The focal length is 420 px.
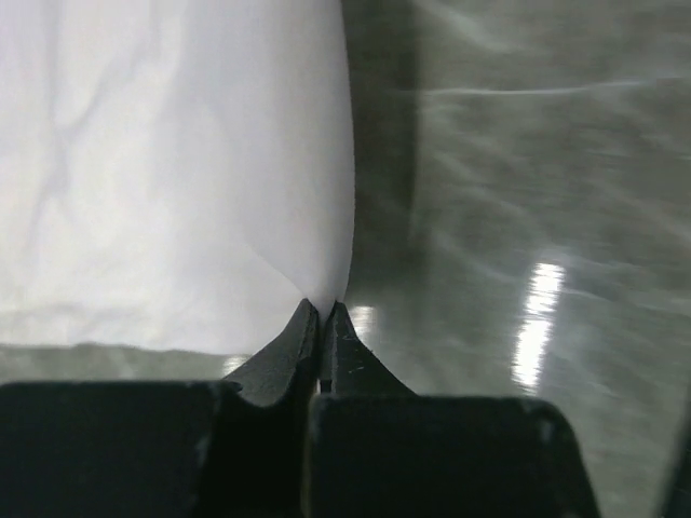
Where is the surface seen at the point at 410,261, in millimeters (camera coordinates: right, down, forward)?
(31, 0, 196)

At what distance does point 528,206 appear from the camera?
180 millimetres

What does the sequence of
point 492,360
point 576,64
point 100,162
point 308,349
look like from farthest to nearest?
point 100,162 > point 492,360 > point 576,64 > point 308,349

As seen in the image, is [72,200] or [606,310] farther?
[72,200]

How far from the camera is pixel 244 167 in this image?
0.657 feet

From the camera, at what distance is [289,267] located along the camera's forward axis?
20.5 cm

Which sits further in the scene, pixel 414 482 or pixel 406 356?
pixel 406 356

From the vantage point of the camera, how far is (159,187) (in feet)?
0.699

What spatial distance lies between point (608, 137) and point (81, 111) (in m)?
0.248

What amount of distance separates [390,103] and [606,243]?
4.33 inches

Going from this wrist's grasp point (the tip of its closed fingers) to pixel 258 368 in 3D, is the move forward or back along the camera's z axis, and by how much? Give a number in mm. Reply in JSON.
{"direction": "back", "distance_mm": 63}

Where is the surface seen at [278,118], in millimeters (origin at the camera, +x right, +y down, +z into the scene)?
(-30, -65, 190)

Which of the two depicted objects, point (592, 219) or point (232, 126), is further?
point (232, 126)

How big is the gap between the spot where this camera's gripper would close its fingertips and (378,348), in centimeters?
6.6

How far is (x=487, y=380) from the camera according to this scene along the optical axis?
0.641 feet

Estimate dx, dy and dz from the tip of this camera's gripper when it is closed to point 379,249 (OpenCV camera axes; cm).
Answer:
(2.3, -2.3, 5.0)

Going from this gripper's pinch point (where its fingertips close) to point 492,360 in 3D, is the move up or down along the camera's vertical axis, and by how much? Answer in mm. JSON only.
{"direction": "down", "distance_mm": 28}

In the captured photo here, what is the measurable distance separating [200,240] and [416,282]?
0.361 feet

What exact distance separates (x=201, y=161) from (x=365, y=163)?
0.263 ft

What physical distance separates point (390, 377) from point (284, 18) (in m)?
0.165

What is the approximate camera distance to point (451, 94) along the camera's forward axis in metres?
0.182

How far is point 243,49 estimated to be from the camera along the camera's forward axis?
0.187 metres

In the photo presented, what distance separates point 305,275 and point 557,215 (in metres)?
0.115

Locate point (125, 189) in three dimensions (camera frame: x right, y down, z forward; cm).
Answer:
(-11.3, -3.8, 21.8)

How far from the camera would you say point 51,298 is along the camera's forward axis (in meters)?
0.245

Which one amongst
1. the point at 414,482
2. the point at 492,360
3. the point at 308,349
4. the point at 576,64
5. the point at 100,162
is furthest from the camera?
the point at 100,162

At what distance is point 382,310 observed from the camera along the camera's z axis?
20.3 cm
